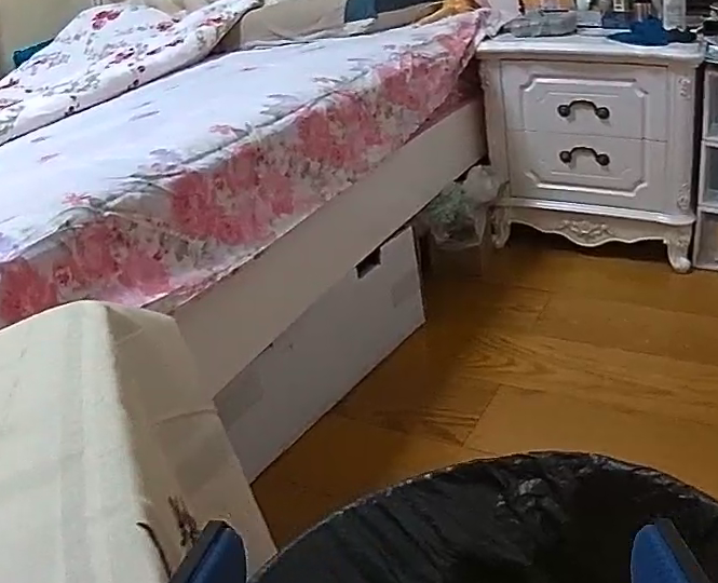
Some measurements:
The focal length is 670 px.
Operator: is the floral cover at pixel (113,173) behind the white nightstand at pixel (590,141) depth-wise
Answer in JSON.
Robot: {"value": false}
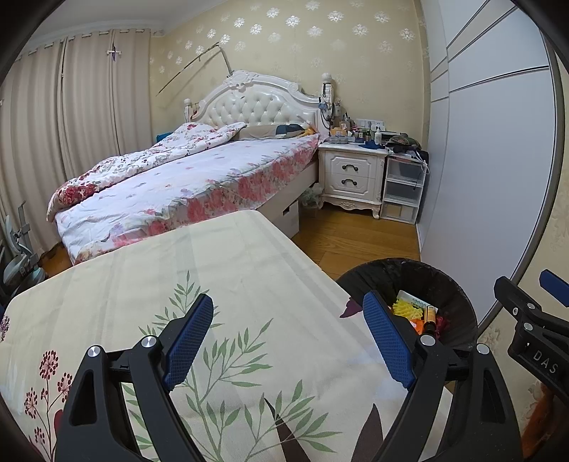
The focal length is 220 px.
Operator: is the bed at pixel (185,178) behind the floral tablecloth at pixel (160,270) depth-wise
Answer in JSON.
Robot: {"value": true}
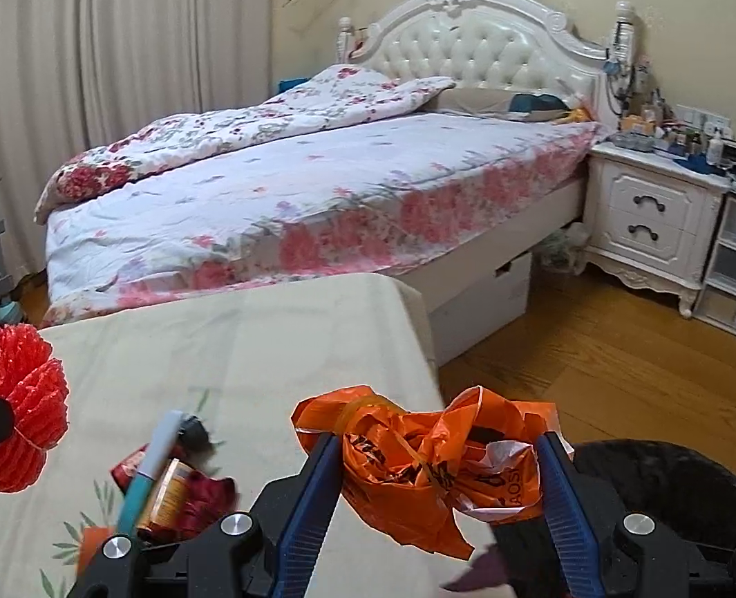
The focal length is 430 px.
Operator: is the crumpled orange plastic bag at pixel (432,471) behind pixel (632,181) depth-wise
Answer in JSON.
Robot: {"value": false}
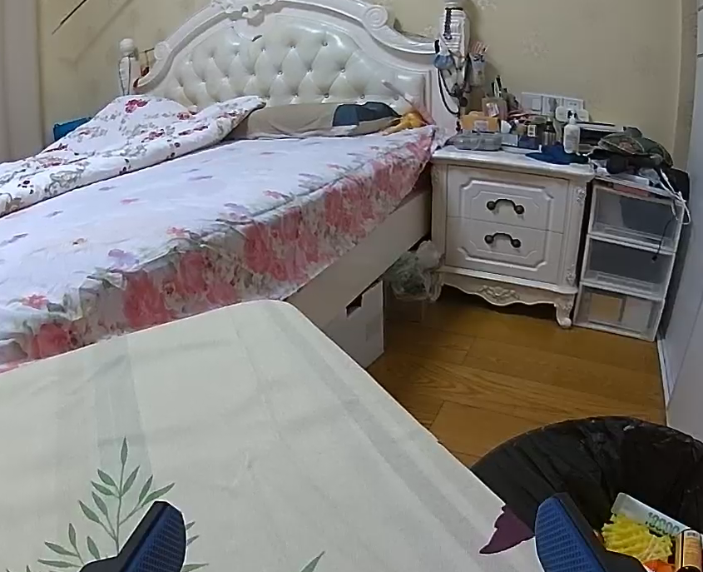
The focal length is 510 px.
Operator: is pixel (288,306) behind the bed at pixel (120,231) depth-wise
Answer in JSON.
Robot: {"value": false}
